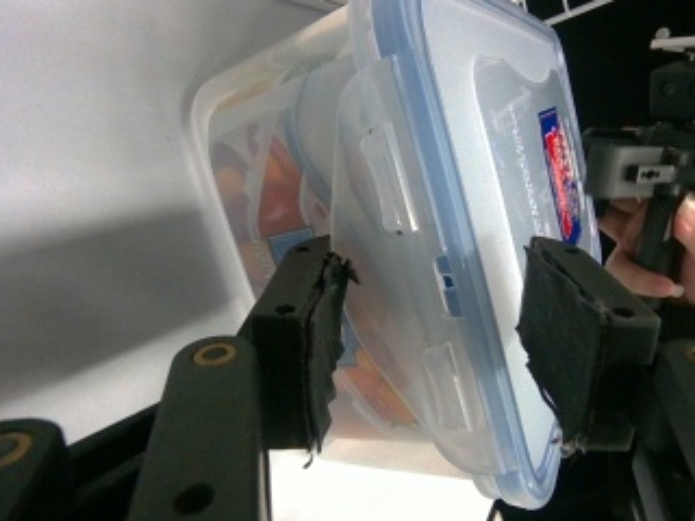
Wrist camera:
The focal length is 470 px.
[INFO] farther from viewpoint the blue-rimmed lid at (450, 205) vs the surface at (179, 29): The surface at (179, 29).
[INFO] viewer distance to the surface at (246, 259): 4.8 in.
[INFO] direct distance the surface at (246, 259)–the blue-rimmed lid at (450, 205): 2.5 in.
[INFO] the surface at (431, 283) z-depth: 3.1 in.
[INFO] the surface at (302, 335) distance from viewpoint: 2.8 in.
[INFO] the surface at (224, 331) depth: 4.9 in.
